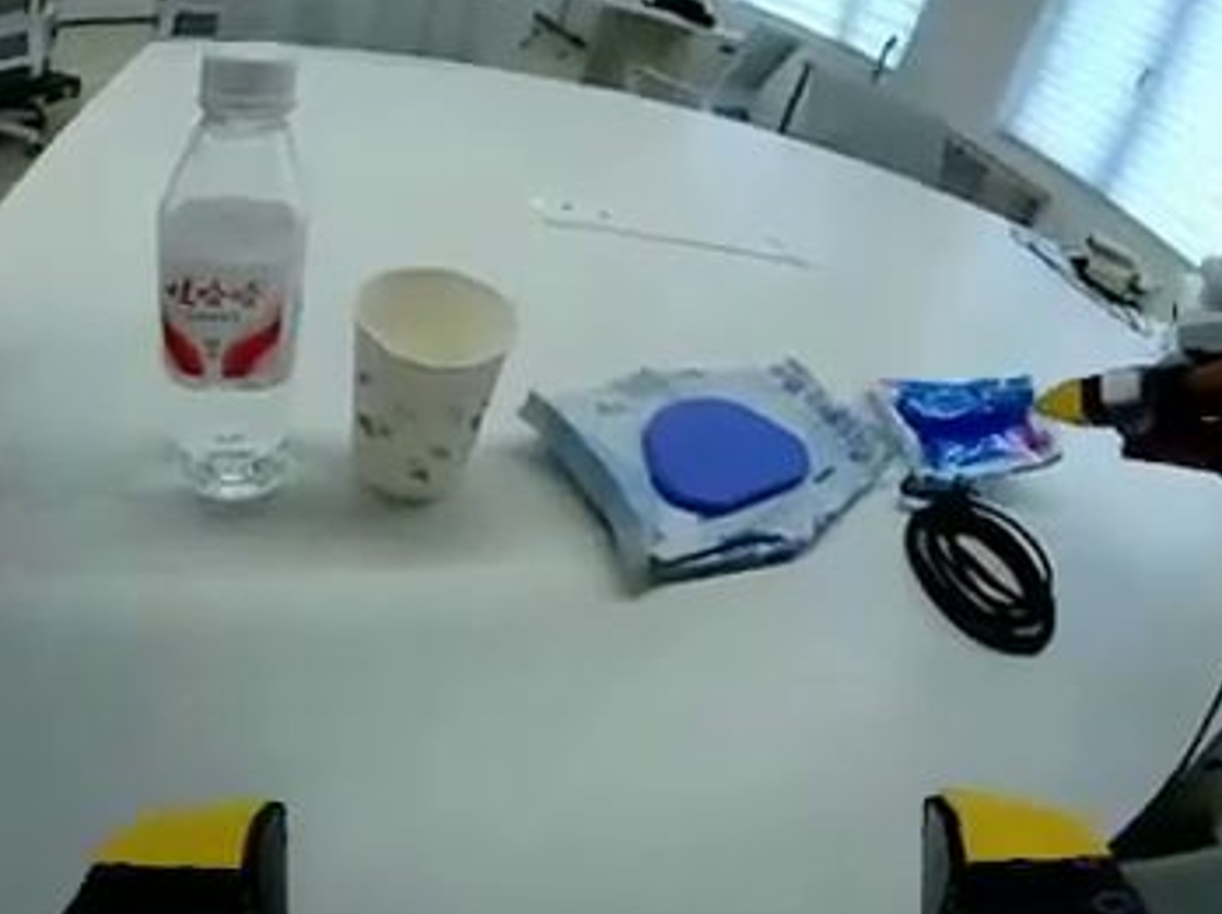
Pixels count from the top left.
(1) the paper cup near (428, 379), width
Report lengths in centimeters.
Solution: 5.3
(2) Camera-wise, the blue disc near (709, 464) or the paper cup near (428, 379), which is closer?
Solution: paper cup
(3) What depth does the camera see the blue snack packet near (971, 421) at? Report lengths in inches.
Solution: 18.1
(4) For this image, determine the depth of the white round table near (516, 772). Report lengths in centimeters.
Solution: 23.2
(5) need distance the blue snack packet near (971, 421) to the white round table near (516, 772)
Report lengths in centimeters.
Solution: 38.6
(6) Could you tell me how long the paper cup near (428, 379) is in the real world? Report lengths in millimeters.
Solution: 96
